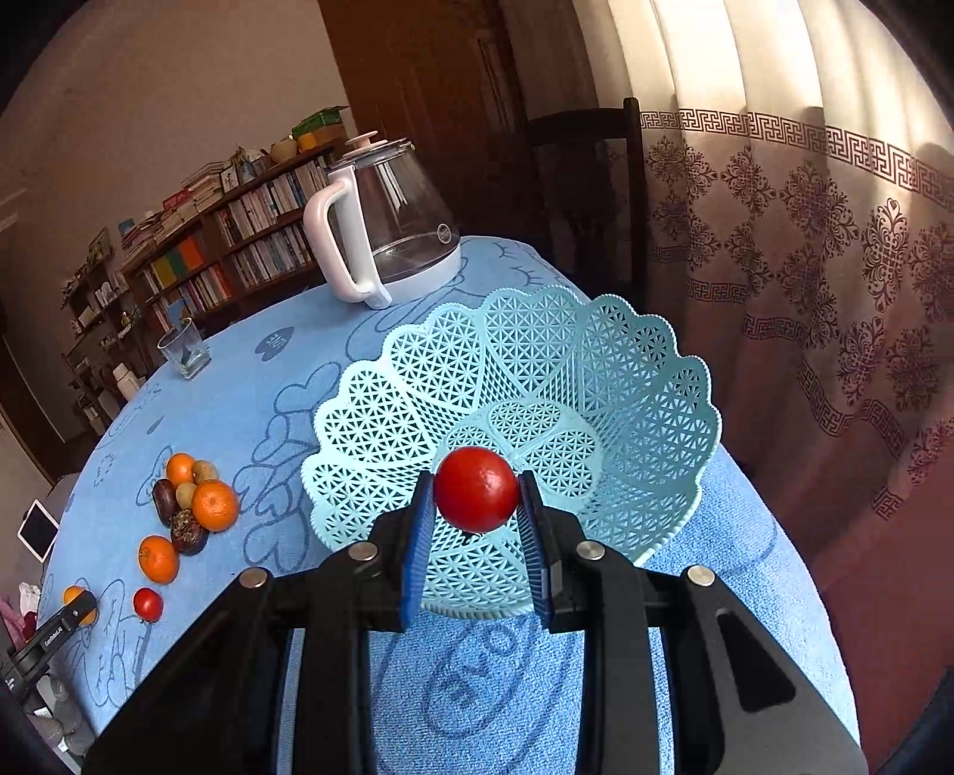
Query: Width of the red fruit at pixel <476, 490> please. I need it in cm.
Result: 2.7 centimetres.
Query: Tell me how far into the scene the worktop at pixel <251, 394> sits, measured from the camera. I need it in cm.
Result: 35.2 centimetres.
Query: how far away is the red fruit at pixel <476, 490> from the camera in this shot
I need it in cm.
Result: 10.9 centimetres.
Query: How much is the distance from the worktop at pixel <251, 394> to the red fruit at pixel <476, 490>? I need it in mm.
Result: 346 millimetres.
